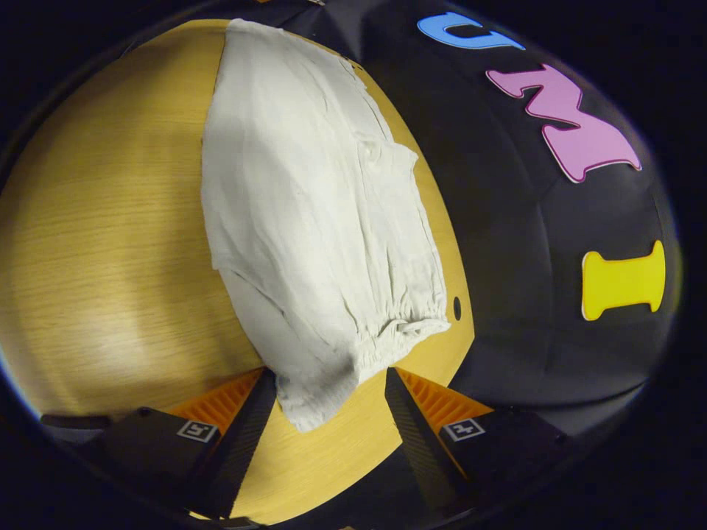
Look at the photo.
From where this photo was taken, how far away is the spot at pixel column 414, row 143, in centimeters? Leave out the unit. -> 49.4
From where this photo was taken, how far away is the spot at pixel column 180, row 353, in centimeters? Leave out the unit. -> 9.1
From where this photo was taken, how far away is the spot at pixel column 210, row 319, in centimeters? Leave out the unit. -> 10.9
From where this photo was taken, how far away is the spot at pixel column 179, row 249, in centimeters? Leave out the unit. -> 10.4
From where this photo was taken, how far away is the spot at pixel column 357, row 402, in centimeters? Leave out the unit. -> 17.9
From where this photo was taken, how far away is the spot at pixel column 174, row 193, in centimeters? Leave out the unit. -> 10.4
